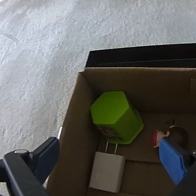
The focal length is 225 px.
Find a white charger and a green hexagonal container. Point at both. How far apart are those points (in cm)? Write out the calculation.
White charger: pixel (107, 170), depth ≈ 25.5 cm
Green hexagonal container: pixel (114, 117), depth ≈ 24.8 cm
Difference in the image plane ≈ 6.6 cm
Depth difference = 25.5 - 24.8 = 0.7 cm
Straight-line distance = sqrt(difference in the image plane^2 + depth difference^2) = sqrt(6.6^2 + 0.7^2) = 6.6 cm
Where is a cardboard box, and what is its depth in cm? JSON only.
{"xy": [143, 82], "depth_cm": 24.6}
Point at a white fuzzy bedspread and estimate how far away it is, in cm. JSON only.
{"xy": [83, 22], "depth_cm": 49.2}
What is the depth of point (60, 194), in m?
0.21
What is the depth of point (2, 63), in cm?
49.9
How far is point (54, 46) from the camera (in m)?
0.46
